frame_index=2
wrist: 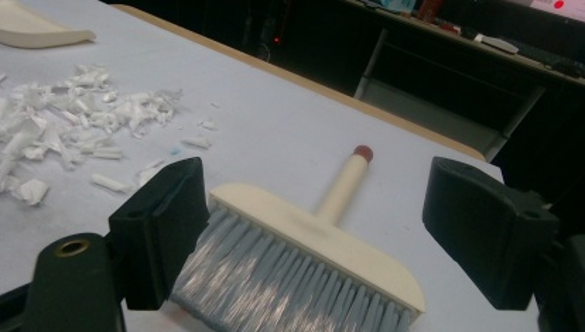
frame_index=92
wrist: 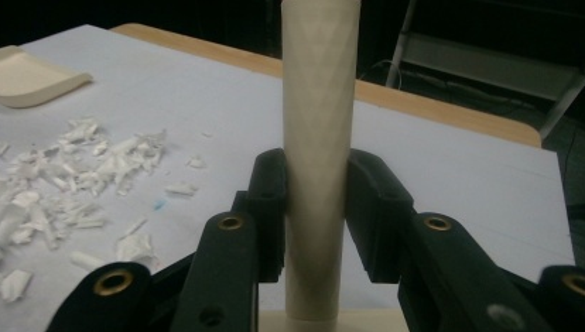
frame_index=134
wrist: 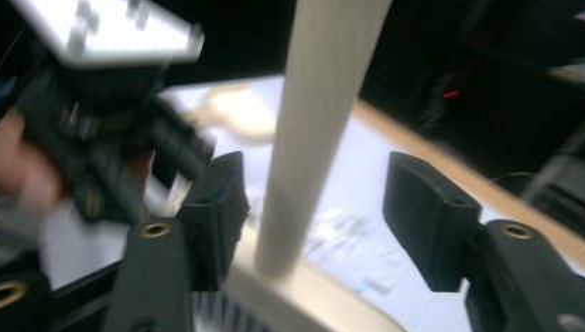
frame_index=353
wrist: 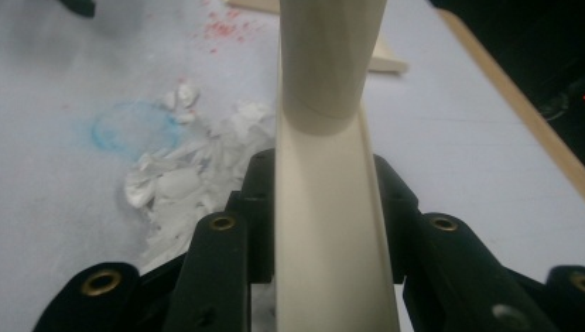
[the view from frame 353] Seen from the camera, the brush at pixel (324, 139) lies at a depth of 3.6 inches.
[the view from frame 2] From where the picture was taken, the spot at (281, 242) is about 8.2 inches away.
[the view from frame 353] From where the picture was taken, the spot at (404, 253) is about 3.0 inches away.
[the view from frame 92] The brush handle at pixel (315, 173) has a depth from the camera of 3.6 inches.
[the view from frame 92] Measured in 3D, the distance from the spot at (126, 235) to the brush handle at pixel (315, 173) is 8.6 inches.
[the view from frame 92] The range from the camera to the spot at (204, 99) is 16.1 inches.
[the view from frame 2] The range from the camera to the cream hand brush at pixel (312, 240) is 8.2 inches.
